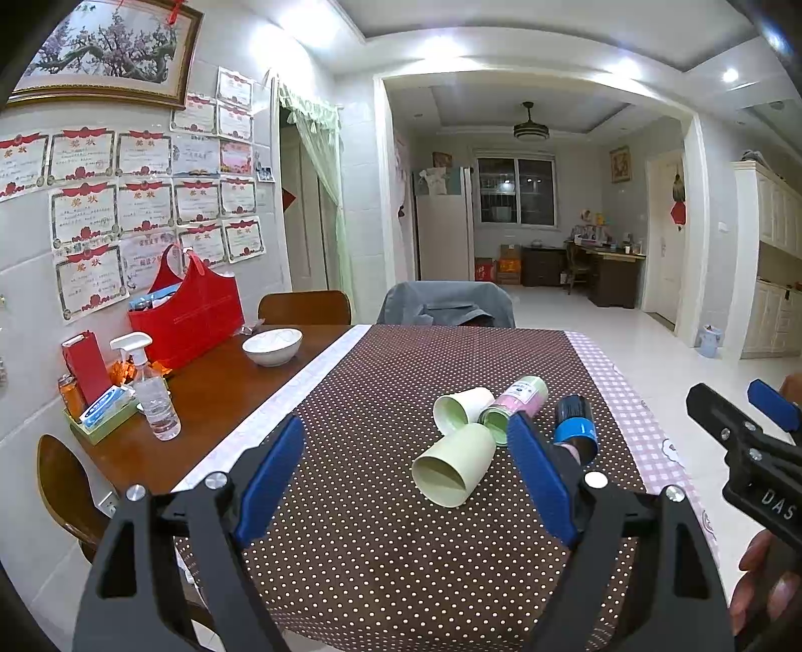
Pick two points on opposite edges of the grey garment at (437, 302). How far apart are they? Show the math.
Real span ≈ 49.4 cm
Edges: (384, 301), (511, 305)
Apparent span = √((511 − 384)² + (305 − 301)²) = 127 px
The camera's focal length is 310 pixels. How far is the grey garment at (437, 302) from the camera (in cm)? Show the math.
Distance from the camera = focal length × real span / apparent span = 310 × 49.4 / 127 = 120.6 cm
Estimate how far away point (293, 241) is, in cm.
240.9
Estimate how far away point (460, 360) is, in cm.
72.1
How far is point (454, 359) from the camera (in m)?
0.728
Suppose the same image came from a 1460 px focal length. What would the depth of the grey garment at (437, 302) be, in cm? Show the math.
Distance from the camera = focal length × real span / apparent span = 1460 × 49.4 / 127 = 567.9 cm
